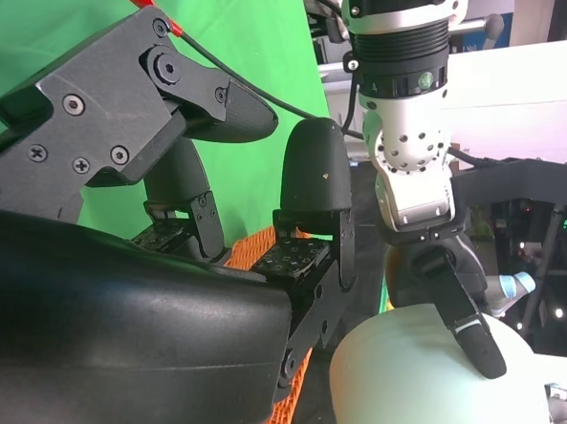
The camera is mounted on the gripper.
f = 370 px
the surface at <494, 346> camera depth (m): 0.27
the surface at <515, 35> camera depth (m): 4.27
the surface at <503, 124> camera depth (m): 2.23
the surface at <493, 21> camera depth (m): 2.26
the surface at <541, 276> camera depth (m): 4.96
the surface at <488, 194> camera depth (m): 0.27
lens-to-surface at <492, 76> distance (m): 2.08
